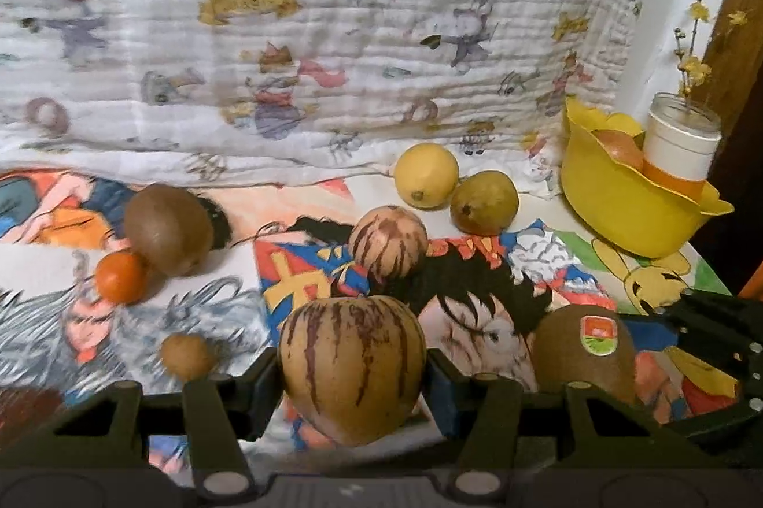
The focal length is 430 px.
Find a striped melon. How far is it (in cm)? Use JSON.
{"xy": [353, 355], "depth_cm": 12.5}
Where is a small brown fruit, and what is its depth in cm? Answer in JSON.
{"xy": [185, 355], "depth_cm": 20.1}
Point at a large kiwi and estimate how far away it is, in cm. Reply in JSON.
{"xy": [166, 225], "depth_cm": 24.0}
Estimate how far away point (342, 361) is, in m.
0.125
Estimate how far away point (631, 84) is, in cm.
43.4
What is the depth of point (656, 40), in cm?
38.2
